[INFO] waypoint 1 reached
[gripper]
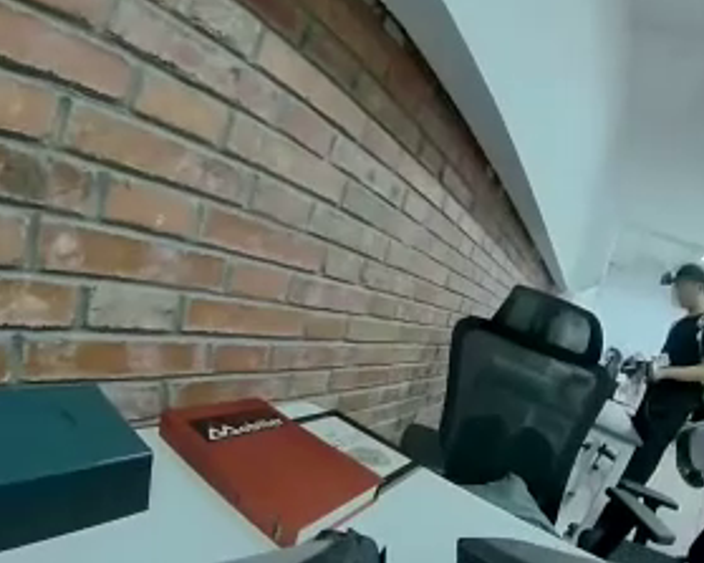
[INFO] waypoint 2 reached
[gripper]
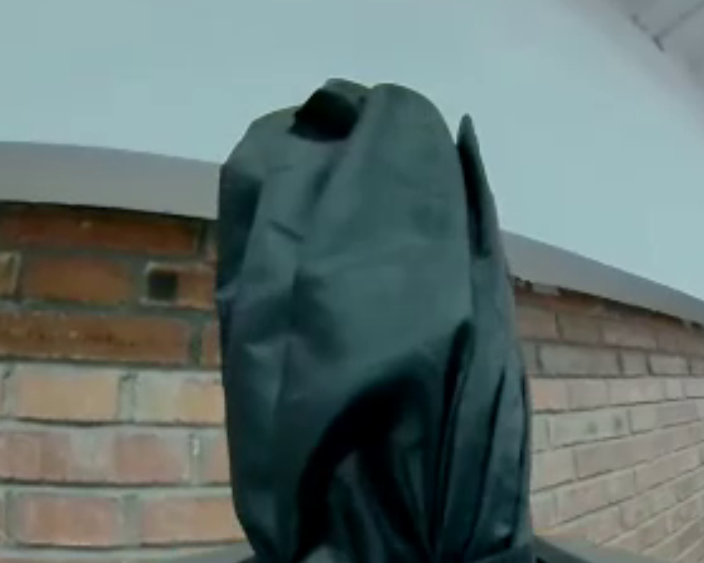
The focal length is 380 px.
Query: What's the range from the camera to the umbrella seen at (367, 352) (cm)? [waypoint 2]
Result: 7.2cm
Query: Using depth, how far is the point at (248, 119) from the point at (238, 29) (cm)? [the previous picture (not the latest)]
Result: 11.2cm
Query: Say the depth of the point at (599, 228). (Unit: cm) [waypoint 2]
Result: 49.7cm
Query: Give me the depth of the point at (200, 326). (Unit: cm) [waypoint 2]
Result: 38.6cm
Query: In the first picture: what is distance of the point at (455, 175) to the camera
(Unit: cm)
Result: 96.6cm
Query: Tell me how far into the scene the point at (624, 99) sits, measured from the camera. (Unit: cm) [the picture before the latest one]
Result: 217.5cm
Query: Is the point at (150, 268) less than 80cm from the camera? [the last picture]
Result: yes
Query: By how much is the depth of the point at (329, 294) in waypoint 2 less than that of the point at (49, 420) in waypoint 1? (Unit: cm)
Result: 21.6cm
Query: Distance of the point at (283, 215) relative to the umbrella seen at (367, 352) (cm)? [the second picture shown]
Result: 3.6cm
